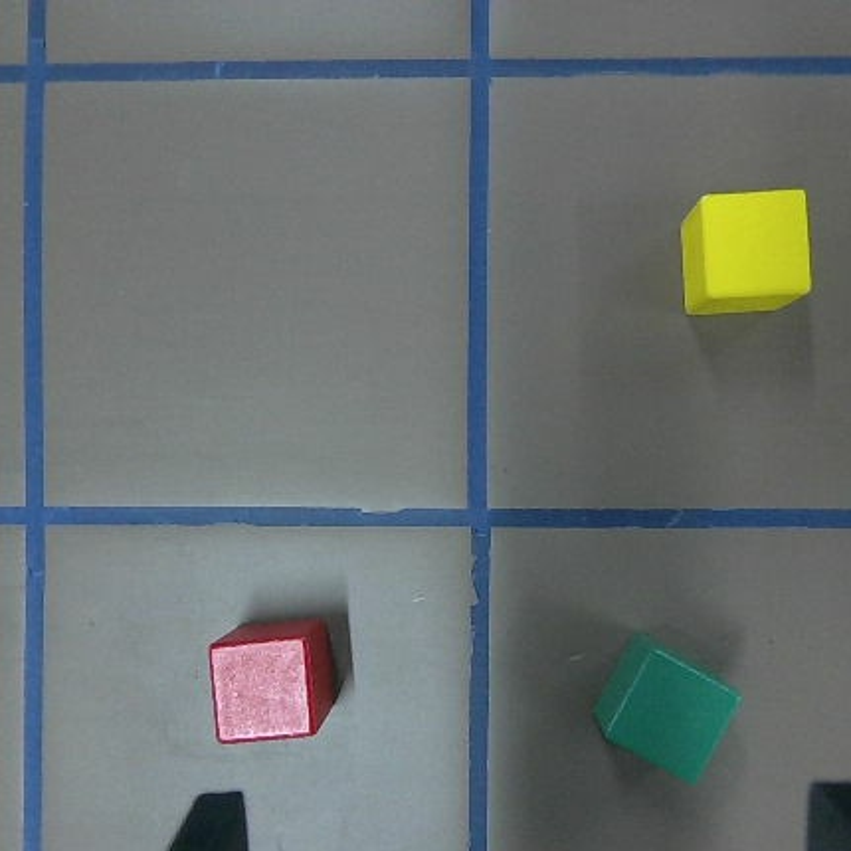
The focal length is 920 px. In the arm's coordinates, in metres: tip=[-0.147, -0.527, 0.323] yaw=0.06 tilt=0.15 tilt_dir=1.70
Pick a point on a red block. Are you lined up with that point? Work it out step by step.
Red block: at (274, 677)
Where the gripper would land: (485, 609)
Offset right in the picture: about -0.103 m
Offset up in the picture: about -0.025 m
Picture right, in the arm's axes = (cos(yaw), sin(yaw)) = (cos(0.06), sin(0.06)) = (0.998, 0.060)
Picture up, in the arm's axes = (-sin(yaw), cos(yaw)) = (-0.060, 0.998)
Move = offset right * picture right + offset up * picture up = -0.103 * (0.998, 0.060) + (-0.025) * (-0.060, 0.998) = (-0.101, -0.031) m
Goal = tip + move = (-0.147, -0.527) + (-0.101, -0.031) = (-0.248, -0.558) m
Distance to move = sqrt((-0.101)^2 + (-0.031)^2) = 0.106 m
Lined up (within 0.02 m)? 0.106 >= 0.02, so no
